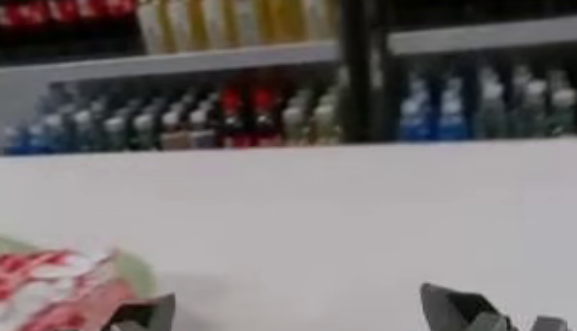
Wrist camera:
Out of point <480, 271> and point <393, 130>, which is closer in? Point <480, 271>
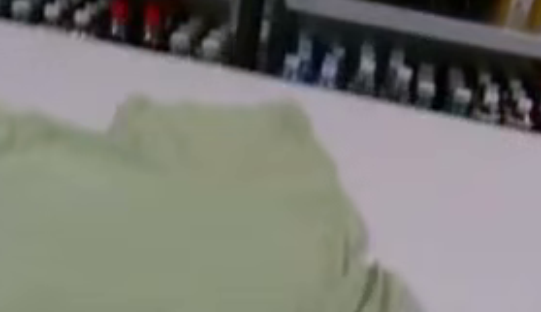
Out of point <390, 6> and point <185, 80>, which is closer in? Point <185, 80>
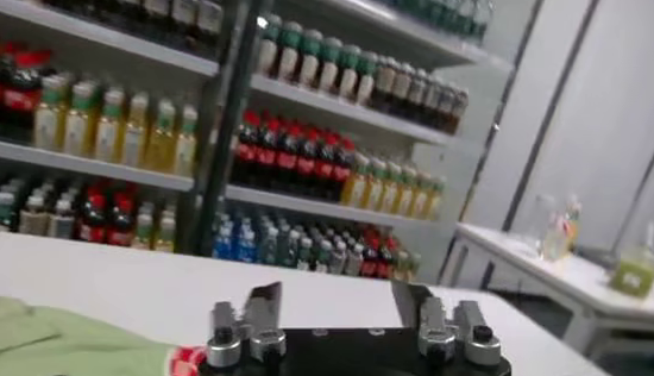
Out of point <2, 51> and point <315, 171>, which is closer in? Point <2, 51>
